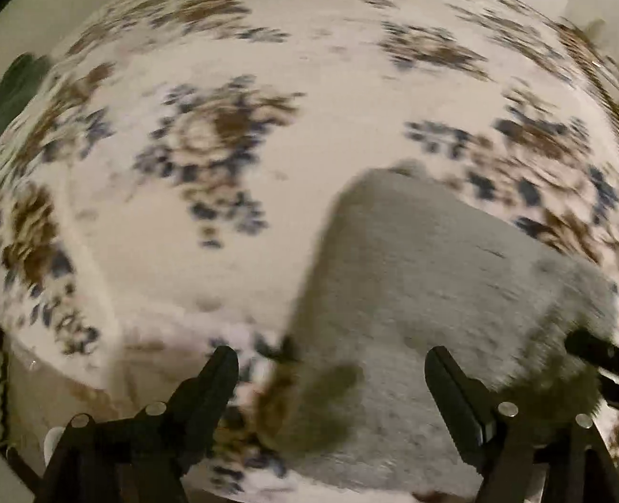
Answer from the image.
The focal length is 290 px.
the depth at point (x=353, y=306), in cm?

24.2

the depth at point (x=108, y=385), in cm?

21.0

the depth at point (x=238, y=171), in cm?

28.8

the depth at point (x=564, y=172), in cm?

30.7

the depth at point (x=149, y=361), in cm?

21.9

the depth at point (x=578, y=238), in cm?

26.9

